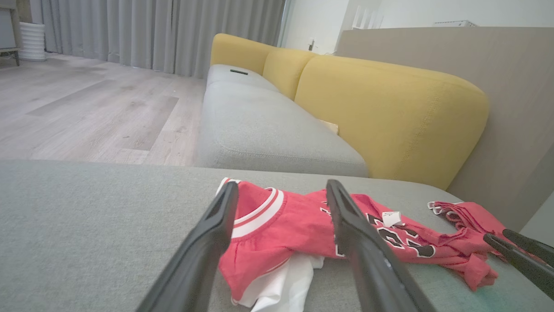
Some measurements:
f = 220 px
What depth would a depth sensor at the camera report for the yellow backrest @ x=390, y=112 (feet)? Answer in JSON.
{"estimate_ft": 2.6}
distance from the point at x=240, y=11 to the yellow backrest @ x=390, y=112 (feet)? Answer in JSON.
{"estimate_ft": 10.6}
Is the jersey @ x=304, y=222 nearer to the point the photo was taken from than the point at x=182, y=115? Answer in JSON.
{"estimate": true}
